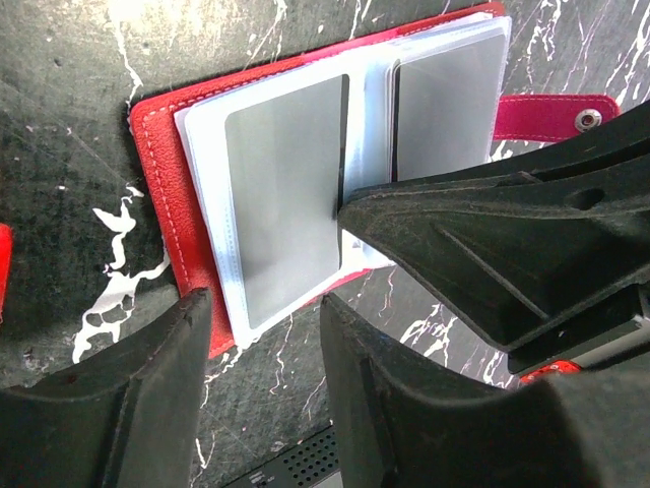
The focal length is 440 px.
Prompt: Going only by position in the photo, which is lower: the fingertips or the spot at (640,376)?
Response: the spot at (640,376)

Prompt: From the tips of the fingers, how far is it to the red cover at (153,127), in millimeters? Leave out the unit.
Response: 66

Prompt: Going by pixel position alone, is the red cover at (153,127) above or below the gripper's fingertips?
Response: above

